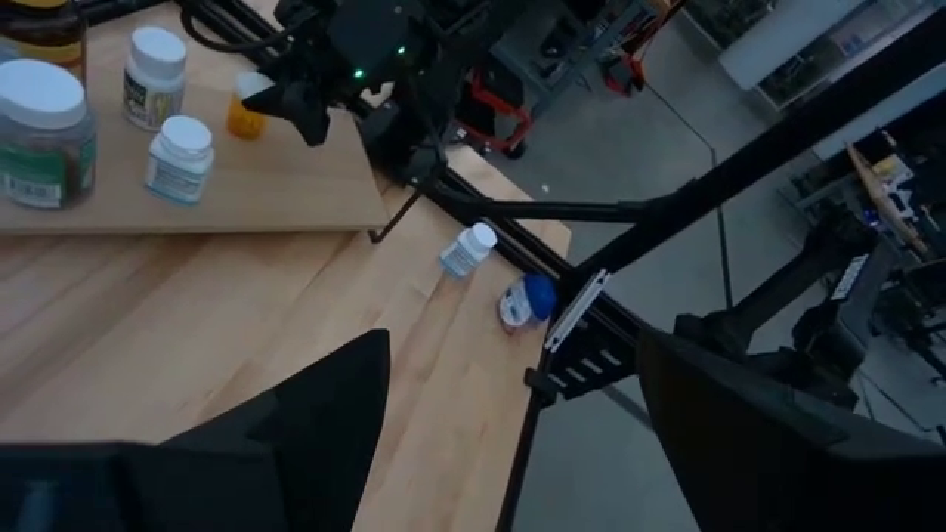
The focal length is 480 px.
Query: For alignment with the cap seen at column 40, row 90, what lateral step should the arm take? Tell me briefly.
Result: About 32.3 cm to the left, I think.
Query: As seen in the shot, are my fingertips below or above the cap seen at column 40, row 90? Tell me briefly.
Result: In the shot, the fingertips are below the cap seen at column 40, row 90.
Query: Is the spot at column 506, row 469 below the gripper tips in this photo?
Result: Yes.
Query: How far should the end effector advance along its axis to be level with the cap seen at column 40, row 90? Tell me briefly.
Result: 26.6 cm more.
